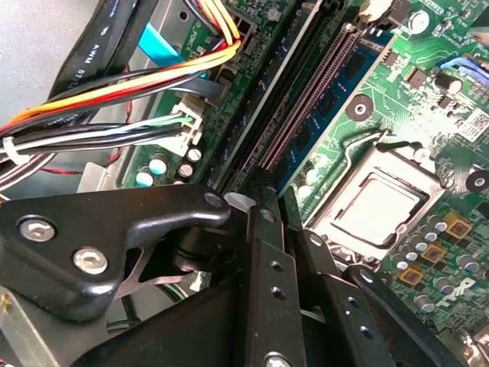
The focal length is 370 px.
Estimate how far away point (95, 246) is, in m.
0.08
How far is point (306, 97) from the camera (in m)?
0.15
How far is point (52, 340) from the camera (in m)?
0.07
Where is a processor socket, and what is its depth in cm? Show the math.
Position in the image: (388, 192)
Edge pixels: (342, 245), (415, 161)
Span in pixels = sqrt((415 - 342)**2 + (245 - 161)**2) = 111 px
Real span ~ 5.5 cm
Distance from the camera = focal length * real span / span in pixels = 370 * 5.5 / 111 = 18.3 cm
